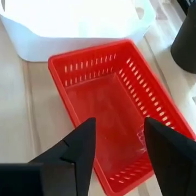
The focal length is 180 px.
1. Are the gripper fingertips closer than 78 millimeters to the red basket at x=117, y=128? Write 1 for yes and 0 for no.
0
